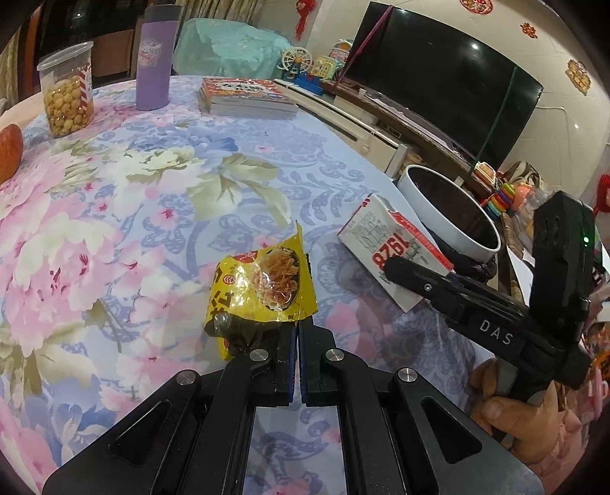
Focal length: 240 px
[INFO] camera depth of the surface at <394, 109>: 113.3 centimetres
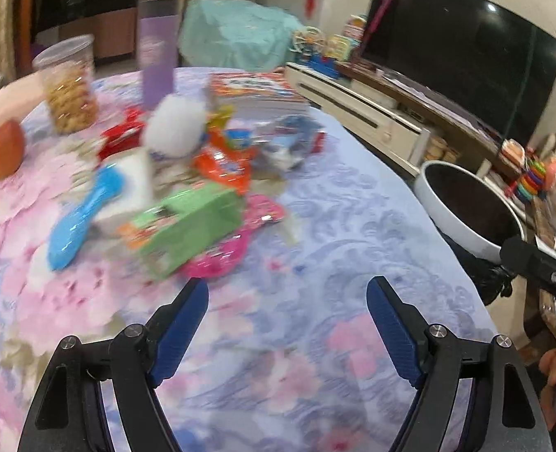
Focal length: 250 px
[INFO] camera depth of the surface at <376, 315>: 10.1 centimetres
